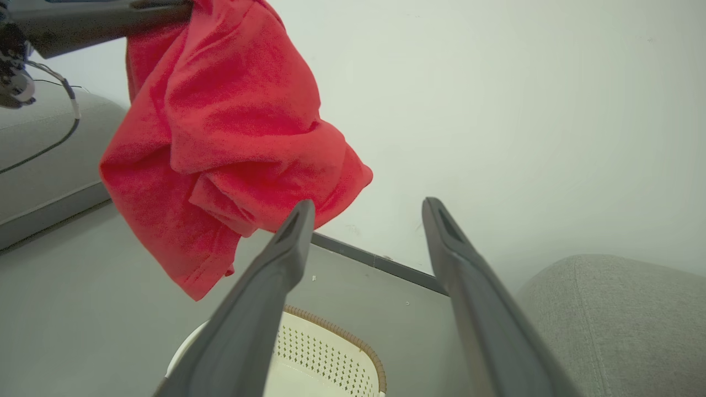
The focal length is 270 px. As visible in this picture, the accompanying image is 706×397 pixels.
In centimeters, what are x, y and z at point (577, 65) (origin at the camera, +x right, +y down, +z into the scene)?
(31.2, -18.4, 36.3)

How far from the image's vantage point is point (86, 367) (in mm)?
509

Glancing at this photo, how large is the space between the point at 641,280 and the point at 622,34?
30.6 cm

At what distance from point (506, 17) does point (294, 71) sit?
390mm

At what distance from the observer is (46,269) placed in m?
0.702

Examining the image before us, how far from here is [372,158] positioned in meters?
0.586

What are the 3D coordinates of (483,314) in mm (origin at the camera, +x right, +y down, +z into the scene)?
(30, 27, 63)

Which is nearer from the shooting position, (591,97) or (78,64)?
(591,97)

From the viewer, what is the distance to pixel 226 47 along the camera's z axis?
123 millimetres

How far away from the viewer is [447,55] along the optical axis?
433mm

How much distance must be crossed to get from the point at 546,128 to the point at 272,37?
445 mm

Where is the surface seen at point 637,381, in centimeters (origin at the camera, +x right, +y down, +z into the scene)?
(24.1, 15.4, 21.2)

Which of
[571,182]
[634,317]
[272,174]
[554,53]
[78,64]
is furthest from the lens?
[78,64]

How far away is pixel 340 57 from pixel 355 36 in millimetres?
47

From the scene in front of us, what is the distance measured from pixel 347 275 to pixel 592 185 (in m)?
0.564

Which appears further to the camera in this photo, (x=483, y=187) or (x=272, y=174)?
(x=483, y=187)

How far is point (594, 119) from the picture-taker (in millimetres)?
382

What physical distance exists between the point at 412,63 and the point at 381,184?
0.248 meters

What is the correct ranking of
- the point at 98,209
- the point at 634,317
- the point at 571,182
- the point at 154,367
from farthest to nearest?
the point at 98,209 > the point at 154,367 > the point at 571,182 > the point at 634,317

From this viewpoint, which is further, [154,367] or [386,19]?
[154,367]

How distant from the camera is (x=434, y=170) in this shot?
1.755ft

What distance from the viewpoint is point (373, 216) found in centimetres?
66.3

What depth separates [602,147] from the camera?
1.288 ft
